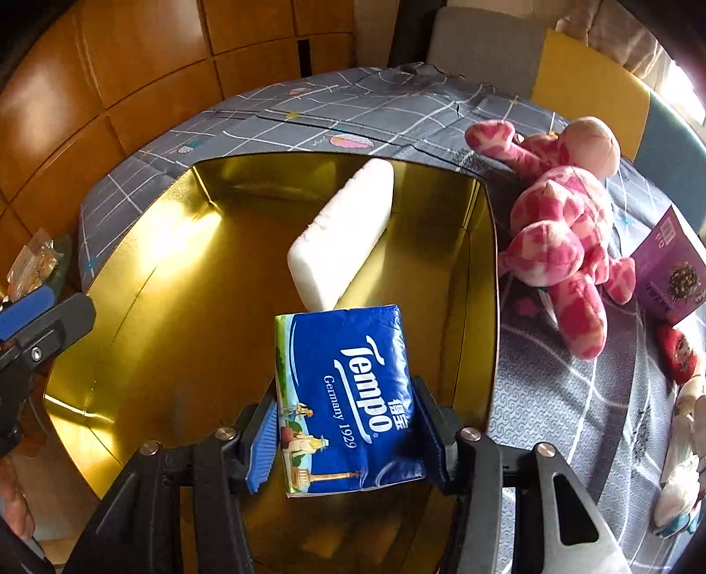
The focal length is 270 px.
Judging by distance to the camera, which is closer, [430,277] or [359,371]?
[359,371]

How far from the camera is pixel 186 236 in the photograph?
230 millimetres

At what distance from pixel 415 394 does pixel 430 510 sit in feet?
0.246

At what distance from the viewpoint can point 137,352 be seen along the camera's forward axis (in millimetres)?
170

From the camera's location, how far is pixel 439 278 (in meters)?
0.184

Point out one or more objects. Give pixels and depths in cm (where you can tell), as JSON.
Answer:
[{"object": "blue tissue pack", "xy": [348, 397], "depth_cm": 9.4}, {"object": "purple box", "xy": [666, 270]}]

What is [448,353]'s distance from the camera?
154 millimetres

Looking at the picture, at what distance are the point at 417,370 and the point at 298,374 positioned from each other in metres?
0.081

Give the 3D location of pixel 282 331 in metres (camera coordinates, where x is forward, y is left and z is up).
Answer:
(0.105, 0.025, -0.009)

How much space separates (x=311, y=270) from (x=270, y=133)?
366mm

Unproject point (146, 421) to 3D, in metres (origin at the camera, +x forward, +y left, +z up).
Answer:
(0.141, 0.143, -0.081)

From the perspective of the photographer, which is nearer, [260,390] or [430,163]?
[260,390]

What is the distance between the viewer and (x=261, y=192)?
0.244 m

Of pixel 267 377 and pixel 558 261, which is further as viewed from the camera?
pixel 267 377

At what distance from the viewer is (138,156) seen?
42.4 centimetres

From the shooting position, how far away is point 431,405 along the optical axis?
0.092 meters

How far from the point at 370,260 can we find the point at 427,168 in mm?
81

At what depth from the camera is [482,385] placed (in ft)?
0.331
